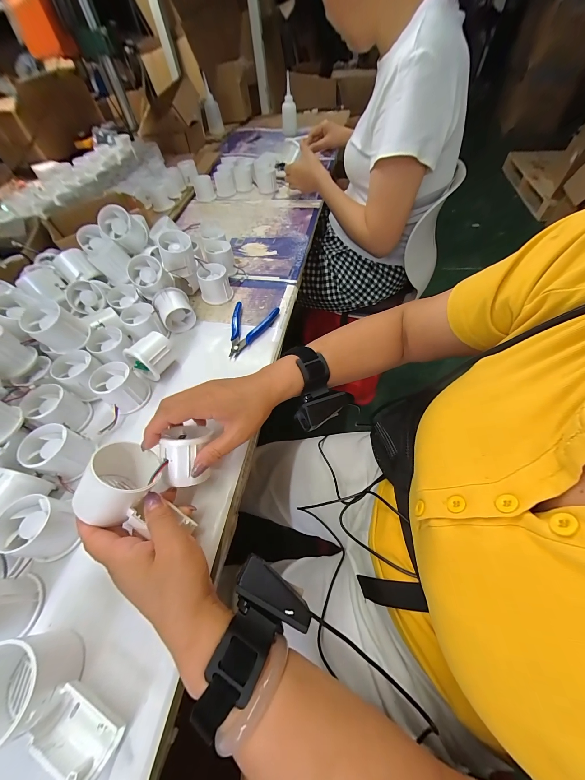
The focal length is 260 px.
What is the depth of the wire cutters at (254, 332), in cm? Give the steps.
Edges: (229, 354), (279, 308)
Actual span: about 11.4 cm
Apparent span = sqrt((279 - 229)^2 + (354 - 308)^2) = 68 px
Depth = focal length * actual span / apparent span = 260 * 11.4 / 68 = 43.6 cm
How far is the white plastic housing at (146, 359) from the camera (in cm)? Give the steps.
Edges: (133, 344), (159, 379)
Actual span: about 6.4 cm
Apparent span = sqrt((159 - 133)^2 + (379 - 344)^2) = 44 px
Depth = focal length * actual span / apparent span = 260 * 6.4 / 44 = 37.8 cm
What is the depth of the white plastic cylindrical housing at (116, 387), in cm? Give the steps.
Edges: (97, 368), (144, 405)
Actual span: about 8.2 cm
Apparent span = sqrt((144 - 97)^2 + (405 - 368)^2) = 60 px
Depth = focal length * actual span / apparent span = 260 * 8.2 / 60 = 35.5 cm
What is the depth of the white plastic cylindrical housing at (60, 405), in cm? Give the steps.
Edges: (19, 403), (92, 413)
Actual span: about 9.7 cm
Apparent span = sqrt((92 - 19)^2 + (413 - 403)^2) = 74 px
Depth = focal length * actual span / apparent span = 260 * 9.7 / 74 = 34.1 cm
